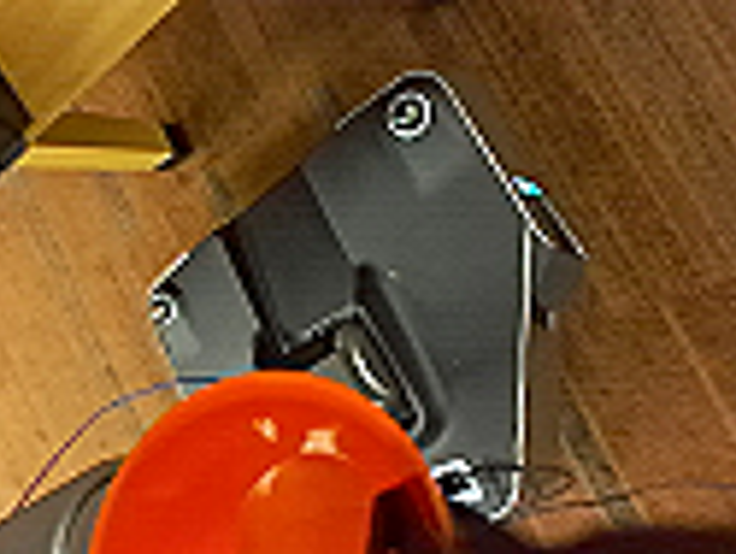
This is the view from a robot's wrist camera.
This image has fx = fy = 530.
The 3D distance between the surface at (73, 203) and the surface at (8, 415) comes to 851mm.
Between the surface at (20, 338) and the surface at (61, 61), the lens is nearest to the surface at (61, 61).
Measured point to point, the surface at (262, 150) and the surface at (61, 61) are 736mm apart.
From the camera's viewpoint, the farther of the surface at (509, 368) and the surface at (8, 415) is the surface at (8, 415).
